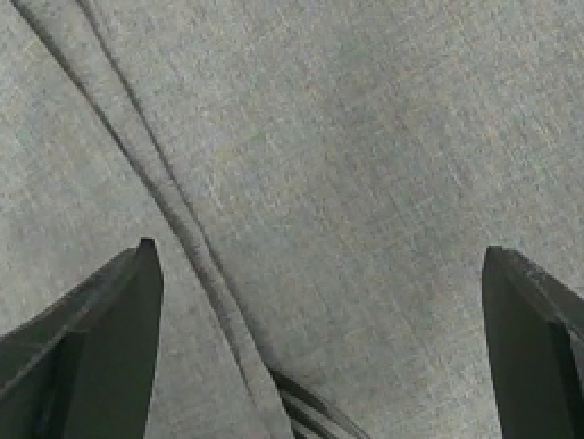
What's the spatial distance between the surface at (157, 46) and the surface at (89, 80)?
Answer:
about 0.03 m
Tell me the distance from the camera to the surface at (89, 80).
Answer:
about 0.30 m
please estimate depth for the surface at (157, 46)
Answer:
about 0.29 m
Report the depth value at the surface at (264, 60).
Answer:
about 0.28 m
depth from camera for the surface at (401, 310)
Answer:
about 0.28 m
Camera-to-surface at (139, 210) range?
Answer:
about 0.30 m
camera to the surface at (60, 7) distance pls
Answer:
about 0.30 m
